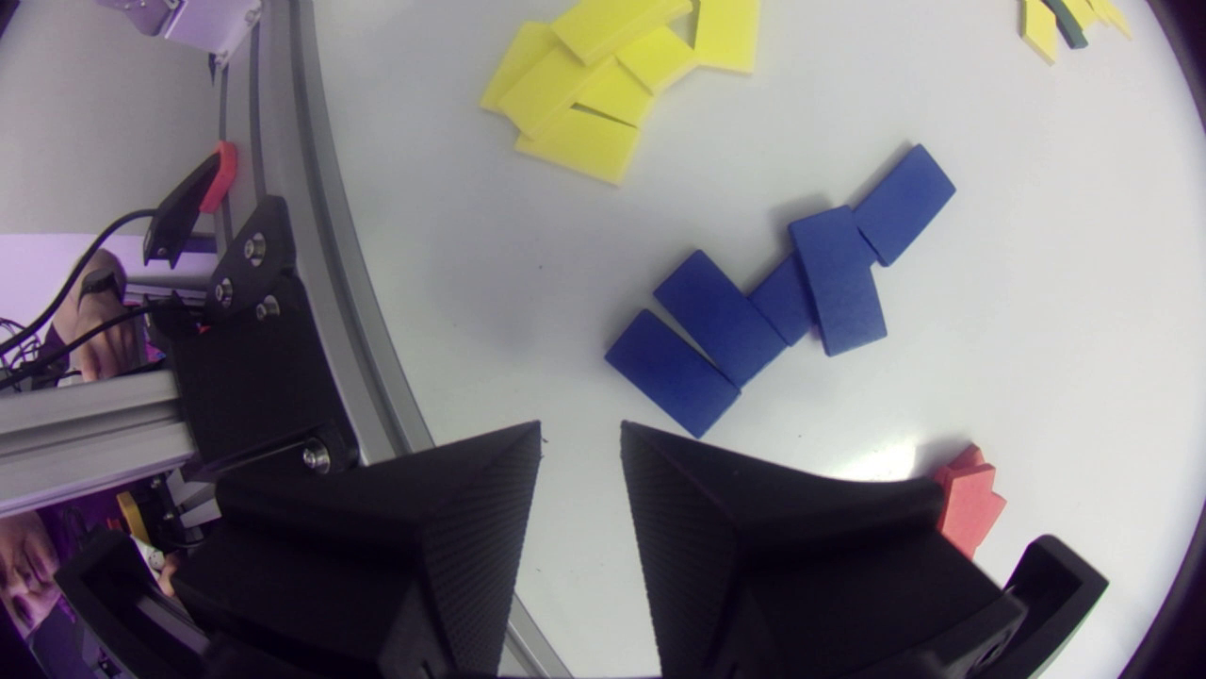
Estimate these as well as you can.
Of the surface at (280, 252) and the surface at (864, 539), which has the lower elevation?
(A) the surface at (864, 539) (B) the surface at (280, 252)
(B) the surface at (280, 252)
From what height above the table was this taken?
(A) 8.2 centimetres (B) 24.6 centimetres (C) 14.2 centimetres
(C) 14.2 centimetres
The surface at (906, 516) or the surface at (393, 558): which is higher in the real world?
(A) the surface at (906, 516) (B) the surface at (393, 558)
(B) the surface at (393, 558)
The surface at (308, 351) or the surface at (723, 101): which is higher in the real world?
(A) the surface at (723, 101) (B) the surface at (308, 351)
(B) the surface at (308, 351)
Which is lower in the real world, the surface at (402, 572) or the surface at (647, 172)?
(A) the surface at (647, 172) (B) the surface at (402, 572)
(A) the surface at (647, 172)
